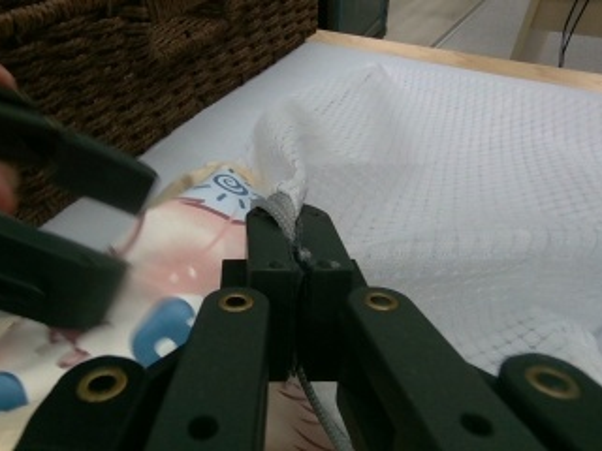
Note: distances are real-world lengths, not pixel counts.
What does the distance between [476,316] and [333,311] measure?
138 mm

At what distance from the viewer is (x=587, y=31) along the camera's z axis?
1.161 m

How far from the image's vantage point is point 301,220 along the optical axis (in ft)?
0.330

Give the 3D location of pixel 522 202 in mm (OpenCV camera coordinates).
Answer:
(127, -14, 250)

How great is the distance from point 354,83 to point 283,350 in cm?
31.9

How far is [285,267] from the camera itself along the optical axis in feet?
0.267

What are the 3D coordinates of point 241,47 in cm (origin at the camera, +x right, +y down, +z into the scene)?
(-5.3, -15.7, 35.7)

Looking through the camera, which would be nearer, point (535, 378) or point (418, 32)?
point (535, 378)

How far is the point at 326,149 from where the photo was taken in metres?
0.292

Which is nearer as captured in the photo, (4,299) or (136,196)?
(4,299)

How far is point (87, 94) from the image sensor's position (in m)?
0.249

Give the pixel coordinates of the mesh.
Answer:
(501, 160)

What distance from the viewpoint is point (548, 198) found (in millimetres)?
250

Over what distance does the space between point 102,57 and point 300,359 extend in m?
0.246

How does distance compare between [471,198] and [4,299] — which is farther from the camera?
[471,198]

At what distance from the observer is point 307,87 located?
35.8 cm

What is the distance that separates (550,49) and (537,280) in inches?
51.41

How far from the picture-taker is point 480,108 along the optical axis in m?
0.327
